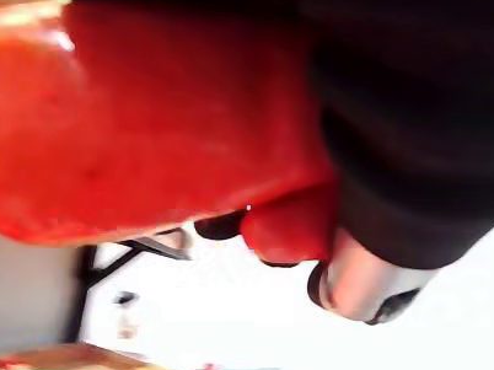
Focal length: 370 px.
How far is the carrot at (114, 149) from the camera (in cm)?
7.5
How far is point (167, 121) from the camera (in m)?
0.07
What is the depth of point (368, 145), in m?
0.07
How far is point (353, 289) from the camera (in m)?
0.10
